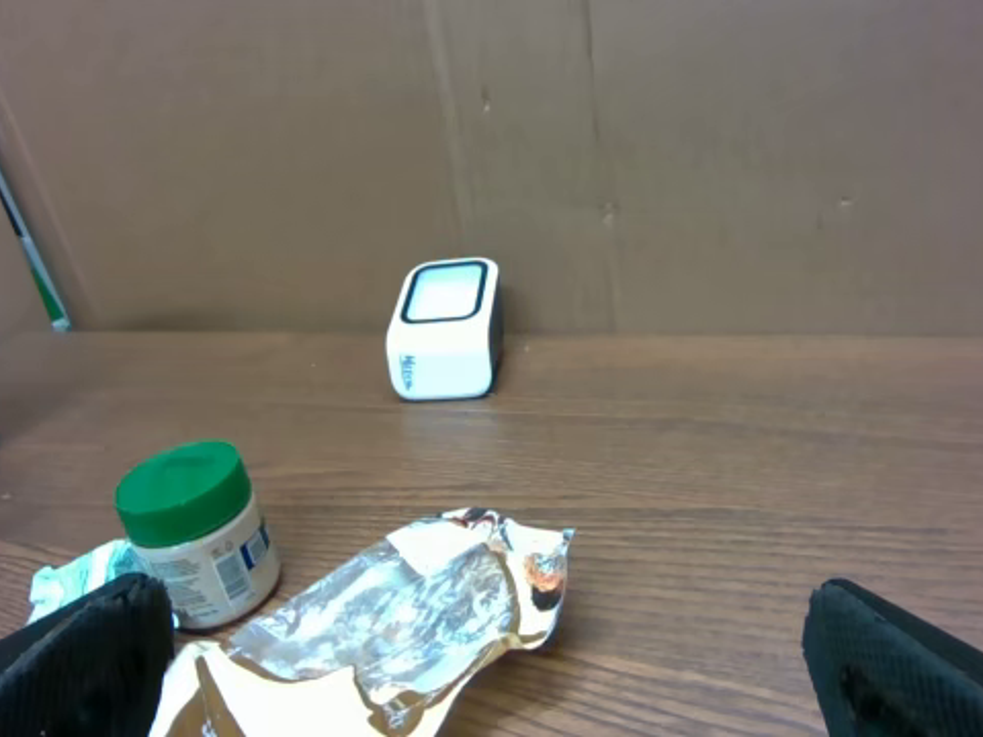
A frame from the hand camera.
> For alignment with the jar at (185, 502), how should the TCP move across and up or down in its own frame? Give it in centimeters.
left: 15 cm, then down: 13 cm
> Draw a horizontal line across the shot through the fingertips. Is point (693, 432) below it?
no
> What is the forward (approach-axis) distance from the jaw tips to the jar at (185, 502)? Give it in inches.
about 8 in
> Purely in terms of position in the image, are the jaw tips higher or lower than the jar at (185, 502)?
lower
